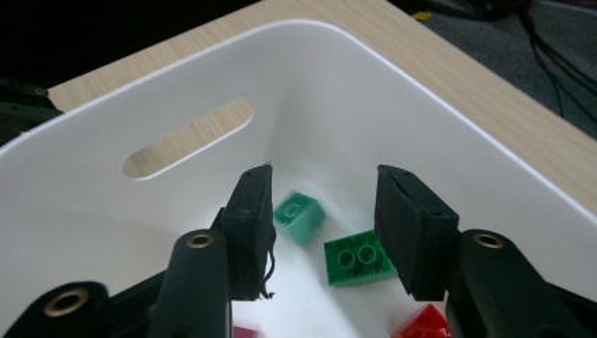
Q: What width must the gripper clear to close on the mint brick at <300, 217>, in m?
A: 0.036 m
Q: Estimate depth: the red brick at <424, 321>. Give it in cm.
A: 19.3 cm
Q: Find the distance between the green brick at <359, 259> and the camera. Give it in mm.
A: 214 mm
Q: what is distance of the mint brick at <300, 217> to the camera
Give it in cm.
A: 23.3 cm
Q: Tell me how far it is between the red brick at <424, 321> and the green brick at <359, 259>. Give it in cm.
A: 5.4 cm
